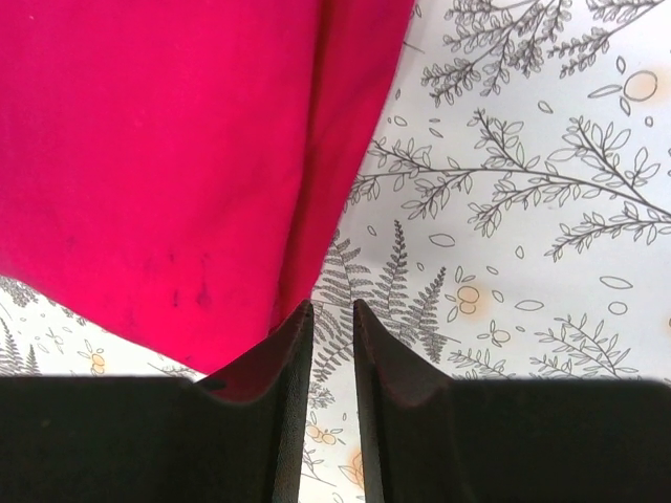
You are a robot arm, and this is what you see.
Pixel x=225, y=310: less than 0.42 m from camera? Yes.
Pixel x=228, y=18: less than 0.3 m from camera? Yes.
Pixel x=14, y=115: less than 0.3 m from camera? Yes.
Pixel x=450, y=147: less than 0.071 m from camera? No.
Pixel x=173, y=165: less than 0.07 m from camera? No.
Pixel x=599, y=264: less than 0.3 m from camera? Yes.
